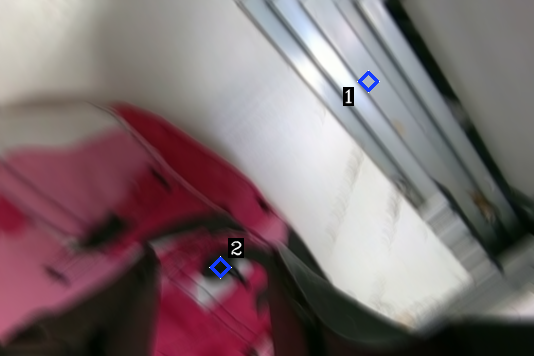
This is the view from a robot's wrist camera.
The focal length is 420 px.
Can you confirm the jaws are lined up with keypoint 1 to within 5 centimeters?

no

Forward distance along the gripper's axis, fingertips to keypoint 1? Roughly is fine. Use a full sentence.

The forward offset of keypoint 1 from the gripper's fingertips along the gripper's pointing direction is 11 centimeters.

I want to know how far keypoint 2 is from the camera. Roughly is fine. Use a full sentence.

The scene depth at keypoint 2 is 19 centimeters.

